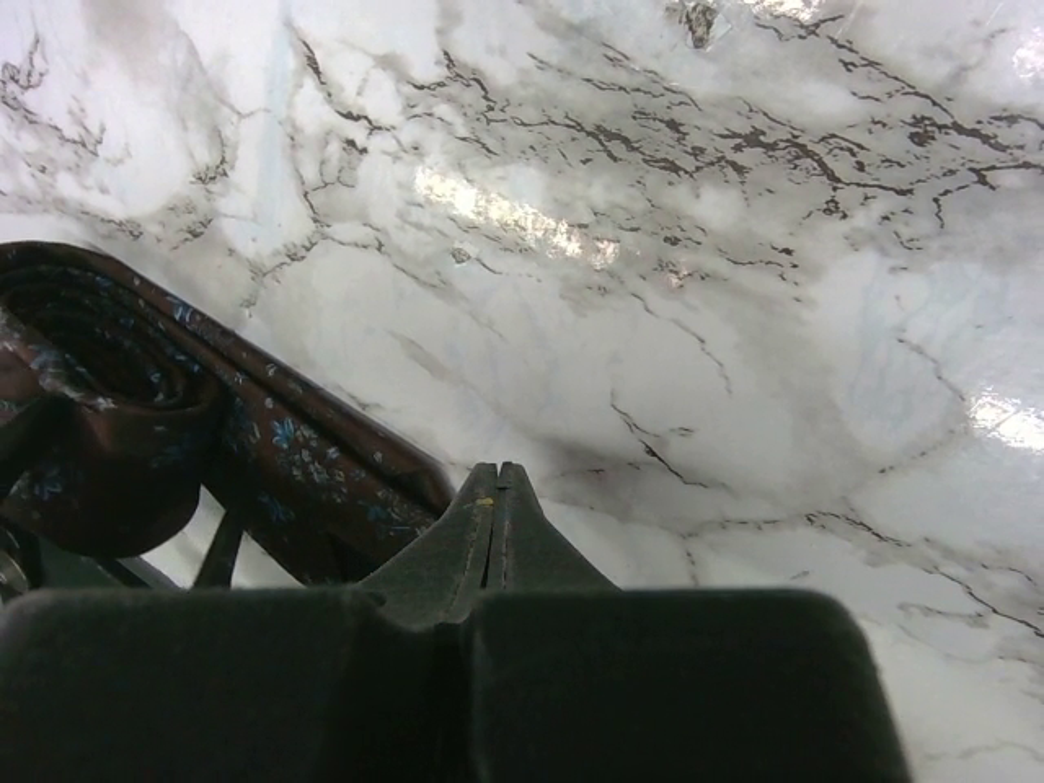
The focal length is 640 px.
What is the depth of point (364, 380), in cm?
18.5
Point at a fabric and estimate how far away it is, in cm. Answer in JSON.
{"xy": [183, 408], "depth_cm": 19.3}
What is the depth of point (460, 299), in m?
0.158
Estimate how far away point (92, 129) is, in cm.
19.7
